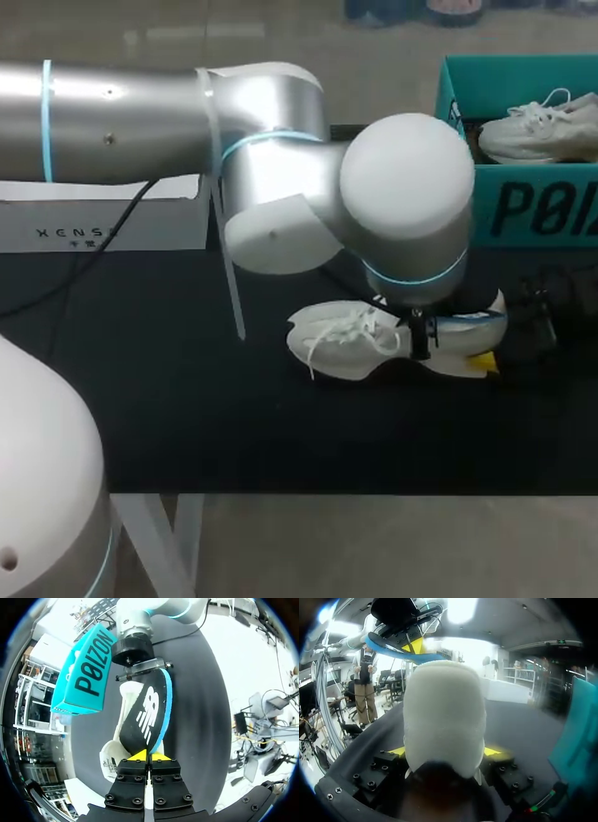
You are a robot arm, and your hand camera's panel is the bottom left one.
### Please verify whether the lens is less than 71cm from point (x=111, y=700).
Yes.

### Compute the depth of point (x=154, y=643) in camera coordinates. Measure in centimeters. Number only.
30.0

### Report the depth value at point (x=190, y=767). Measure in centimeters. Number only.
19.6

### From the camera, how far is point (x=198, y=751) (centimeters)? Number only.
19.6

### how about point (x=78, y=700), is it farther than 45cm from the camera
No.

